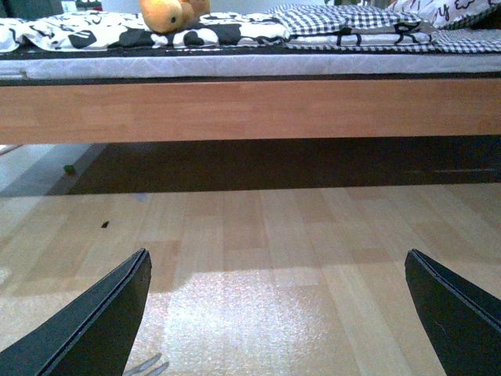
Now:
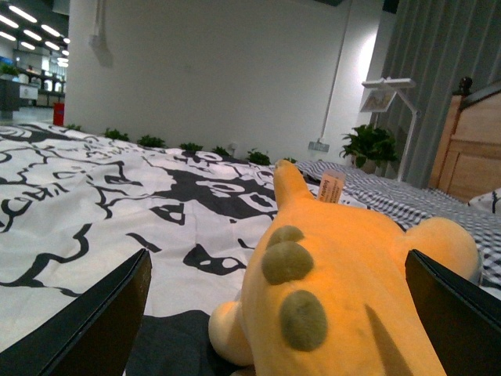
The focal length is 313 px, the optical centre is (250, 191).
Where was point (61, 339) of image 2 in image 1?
on the gripper
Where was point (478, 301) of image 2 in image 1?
on the gripper
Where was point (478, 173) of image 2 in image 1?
out of view
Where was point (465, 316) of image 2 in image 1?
on the gripper
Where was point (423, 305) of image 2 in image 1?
on the gripper
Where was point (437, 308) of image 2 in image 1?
on the gripper
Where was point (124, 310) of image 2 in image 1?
on the gripper
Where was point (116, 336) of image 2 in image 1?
on the gripper
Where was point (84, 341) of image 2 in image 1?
on the gripper
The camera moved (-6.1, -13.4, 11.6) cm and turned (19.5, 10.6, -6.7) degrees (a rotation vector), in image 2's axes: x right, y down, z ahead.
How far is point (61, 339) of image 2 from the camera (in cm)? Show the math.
Same point in image 1: it moves with the camera, so can't triangulate
Depth ≈ 6.3 cm
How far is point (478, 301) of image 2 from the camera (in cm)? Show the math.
Same point in image 1: it moves with the camera, so can't triangulate
Depth ≈ 7.6 cm
